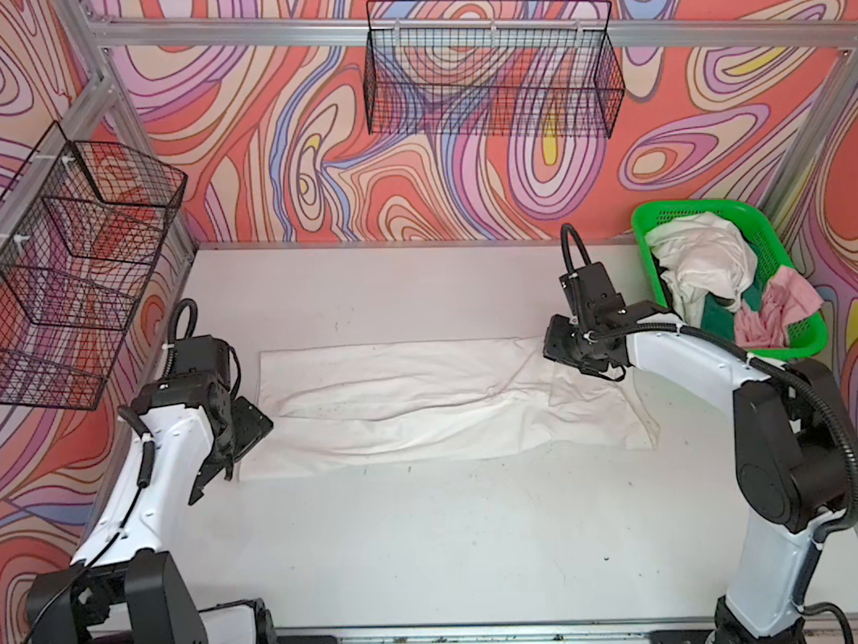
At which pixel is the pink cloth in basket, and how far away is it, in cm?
(787, 297), 103.8 cm
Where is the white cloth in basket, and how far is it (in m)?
(696, 255), 1.064 m
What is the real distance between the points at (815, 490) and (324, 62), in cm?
90.7
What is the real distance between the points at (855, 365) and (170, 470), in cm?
101.9
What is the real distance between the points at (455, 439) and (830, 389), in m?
0.551
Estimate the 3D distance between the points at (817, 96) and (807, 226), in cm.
23.4
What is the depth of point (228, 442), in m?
0.715
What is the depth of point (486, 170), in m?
1.159
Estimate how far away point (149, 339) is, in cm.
112.6
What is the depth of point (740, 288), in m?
1.035
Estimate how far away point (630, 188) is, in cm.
119.6
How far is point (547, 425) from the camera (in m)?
0.940
